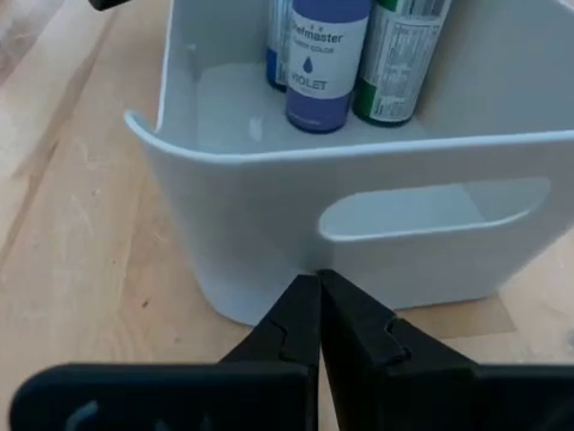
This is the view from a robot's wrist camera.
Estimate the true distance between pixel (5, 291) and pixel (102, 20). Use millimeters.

about 244 millimeters

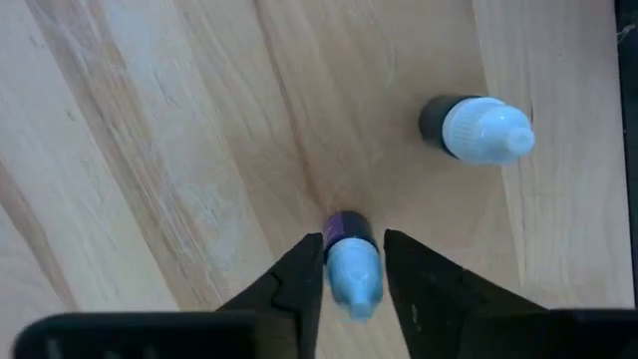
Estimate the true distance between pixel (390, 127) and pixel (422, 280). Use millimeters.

about 57 millimeters

